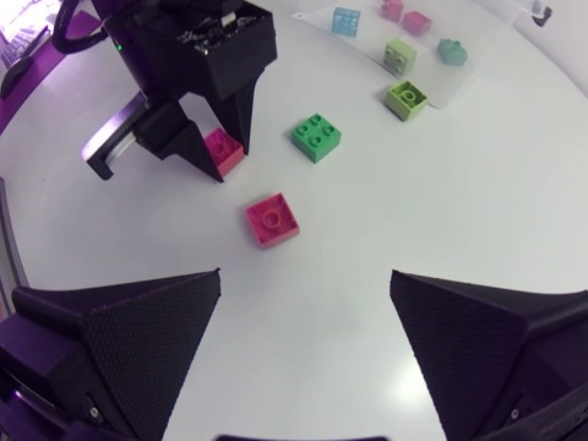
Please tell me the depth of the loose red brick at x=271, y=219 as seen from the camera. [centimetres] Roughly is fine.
21cm.
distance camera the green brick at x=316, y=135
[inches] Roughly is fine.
9in.
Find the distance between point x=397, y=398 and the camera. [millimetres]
183mm.
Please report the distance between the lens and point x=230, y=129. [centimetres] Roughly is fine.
22cm.
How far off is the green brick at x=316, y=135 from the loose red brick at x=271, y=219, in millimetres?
83mm.
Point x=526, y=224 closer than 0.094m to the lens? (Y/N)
N.
